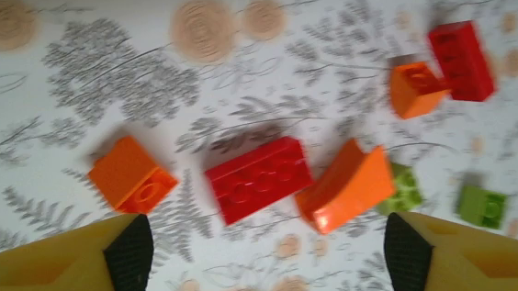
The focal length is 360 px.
<question>If an object sitting exactly at the photo's centre swapped places with the orange brick at [132, 183], which way would that object move, right or left?</question>
<answer>Left.</answer>
<question>Suppose the long red block at [271, 172] leans over sideways onto the orange brick at [132, 183]. Which side of the long red block at [271, 172] should be propped, right or left, camera's view?</question>
<answer>Left.</answer>
